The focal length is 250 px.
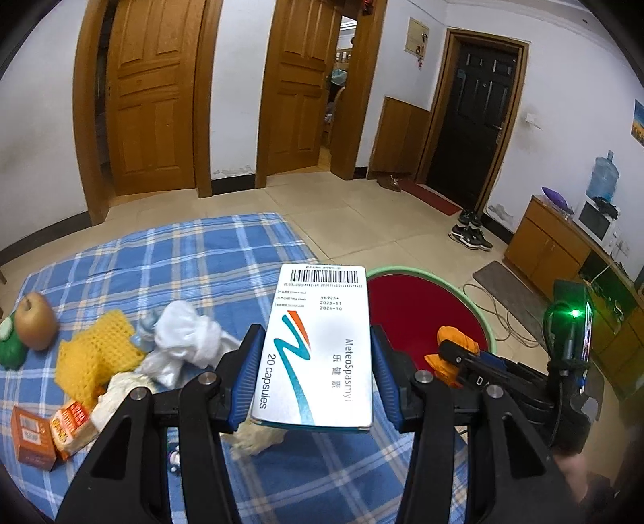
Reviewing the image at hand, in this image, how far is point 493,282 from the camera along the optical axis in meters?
1.320

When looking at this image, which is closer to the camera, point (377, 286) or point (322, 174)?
point (377, 286)

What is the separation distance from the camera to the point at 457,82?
184.2 centimetres

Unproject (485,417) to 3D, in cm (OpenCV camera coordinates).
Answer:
(5.0, 4.5, 5.1)

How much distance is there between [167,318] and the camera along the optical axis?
0.164 meters

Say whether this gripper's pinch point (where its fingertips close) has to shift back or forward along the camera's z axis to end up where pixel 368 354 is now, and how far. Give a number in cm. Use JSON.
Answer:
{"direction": "back", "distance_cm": 3.4}

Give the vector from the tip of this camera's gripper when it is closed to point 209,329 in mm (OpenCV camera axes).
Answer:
(-88, 16, 51)

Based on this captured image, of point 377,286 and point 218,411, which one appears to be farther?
point 377,286

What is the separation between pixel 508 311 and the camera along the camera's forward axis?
1126 millimetres

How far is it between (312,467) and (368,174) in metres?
2.533

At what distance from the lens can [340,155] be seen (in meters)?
2.278

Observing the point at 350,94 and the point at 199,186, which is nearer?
the point at 199,186

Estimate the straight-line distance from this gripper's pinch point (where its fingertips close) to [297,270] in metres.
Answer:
0.035

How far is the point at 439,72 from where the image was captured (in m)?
1.838

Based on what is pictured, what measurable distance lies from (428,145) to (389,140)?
57.5cm

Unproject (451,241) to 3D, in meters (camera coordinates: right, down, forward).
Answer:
(0.980, -0.189, 1.649)

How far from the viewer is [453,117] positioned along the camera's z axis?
2.079m

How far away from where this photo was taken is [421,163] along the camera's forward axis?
8.289 ft

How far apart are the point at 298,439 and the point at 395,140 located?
8.620 ft

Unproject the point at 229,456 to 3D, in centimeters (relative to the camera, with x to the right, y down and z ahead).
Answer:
(-7.1, 15.0, 14.4)

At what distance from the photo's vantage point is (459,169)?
223.9 cm

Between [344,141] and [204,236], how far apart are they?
2.191 meters

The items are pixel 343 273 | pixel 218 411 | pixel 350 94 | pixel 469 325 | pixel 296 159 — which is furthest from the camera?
pixel 296 159

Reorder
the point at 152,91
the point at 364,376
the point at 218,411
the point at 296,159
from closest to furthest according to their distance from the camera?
the point at 218,411 → the point at 364,376 → the point at 152,91 → the point at 296,159

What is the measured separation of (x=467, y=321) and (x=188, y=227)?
0.476 m

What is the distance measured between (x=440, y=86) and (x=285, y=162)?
1.943m

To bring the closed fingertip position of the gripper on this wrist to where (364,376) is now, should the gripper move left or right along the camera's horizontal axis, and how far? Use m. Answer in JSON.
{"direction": "right", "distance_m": 0.018}
